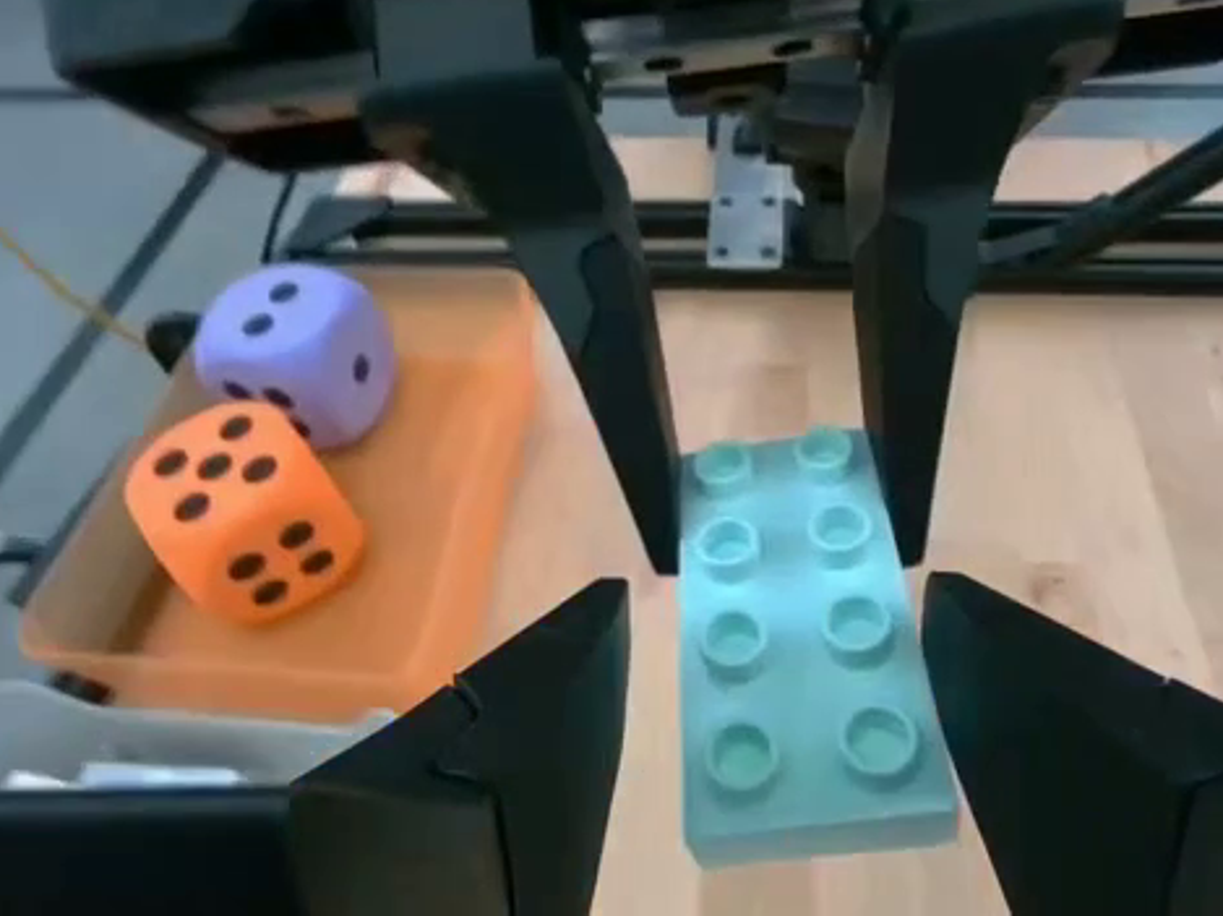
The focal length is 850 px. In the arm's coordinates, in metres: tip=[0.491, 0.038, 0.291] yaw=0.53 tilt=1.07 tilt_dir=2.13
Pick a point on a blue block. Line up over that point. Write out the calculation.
Blue block: pixel (817, 771)
Going straight down, the gripper lands at: (770, 629)
Gap right in the picture ~ 0.004 m
Gap up in the picture ~ -0.020 m
Picture right, in the arm's axes = (cos(yaw), sin(yaw)) = (cos(0.53), sin(0.53)) = (0.863, 0.506)
Picture up, in the arm's axes = (-sin(yaw), cos(yaw)) = (-0.506, 0.863)
Move = gap right * picture right + gap up * picture up = 0.004 * (0.863, 0.506) + (-0.020) * (-0.506, 0.863) = (0.014, -0.015) m
Goal = tip + move = (0.491, 0.038) + (0.014, -0.015) = (0.505, 0.023) m
Distance to move = sqrt(0.014**2 + (-0.015)**2) = 0.021 m
Lined up already (within 0.02 m)? 0.021 >= 0.02, so no
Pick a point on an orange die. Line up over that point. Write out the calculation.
Orange die: pixel (249, 523)
Going straight down, the gripper lands at: (770, 629)
Gap right in the picture ~ -0.225 m
Gap up in the picture ~ 0.172 m
Picture right, in the arm's axes = (cos(yaw), sin(yaw)) = (cos(0.53), sin(0.53)) = (0.863, 0.506)
Picture up, in the arm's axes = (-sin(yaw), cos(yaw)) = (-0.506, 0.863)
Move = gap right * picture right + gap up * picture up = -0.225 * (0.863, 0.506) + 0.172 * (-0.506, 0.863) = (-0.281, 0.035) m
Goal = tip + move = (0.491, 0.038) + (-0.281, 0.035) = (0.210, 0.073) m
Distance to move = sqrt((-0.281)**2 + 0.035**2) = 0.283 m
Lined up already (within 0.02 m)? 0.283 >= 0.02, so no
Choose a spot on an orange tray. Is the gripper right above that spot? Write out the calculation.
Orange tray: pixel (363, 653)
Going straight down, the gripper lands at: (770, 629)
Gap right in the picture ~ -0.191 m
Gap up in the picture ~ 0.147 m (measured parallel to the ground, though from here the point appears below the landing spot)
Picture right, in the arm's axes = (cos(yaw), sin(yaw)) = (cos(0.53), sin(0.53)) = (0.863, 0.506)
Picture up, in the arm's axes = (-sin(yaw), cos(yaw)) = (-0.506, 0.863)
Move = gap right * picture right + gap up * picture up = -0.191 * (0.863, 0.506) + 0.147 * (-0.506, 0.863) = (-0.239, 0.030) m
Goal = tip + move = (0.491, 0.038) + (-0.239, 0.030) = (0.252, 0.068) m
Distance to move = sqrt((-0.239)**2 + 0.030**2) = 0.241 m
Lined up (within 0.02 m)? 0.241 >= 0.02, so no
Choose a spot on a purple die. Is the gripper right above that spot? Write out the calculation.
Purple die: pixel (295, 351)
Going straight down, the gripper lands at: (770, 629)
Gap right in the picture ~ -0.234 m
Gap up in the picture ~ 0.281 m
Picture right, in the arm's axes = (cos(yaw), sin(yaw)) = (cos(0.53), sin(0.53)) = (0.863, 0.506)
Picture up, in the arm's axes = (-sin(yaw), cos(yaw)) = (-0.506, 0.863)
Move = gap right * picture right + gap up * picture up = -0.234 * (0.863, 0.506) + 0.281 * (-0.506, 0.863) = (-0.344, 0.124) m
Goal = tip + move = (0.491, 0.038) + (-0.344, 0.124) = (0.147, 0.162) m
Distance to move = sqrt((-0.344)**2 + 0.124**2) = 0.366 m
Lined up (within 0.02 m)? 0.366 >= 0.02, so no
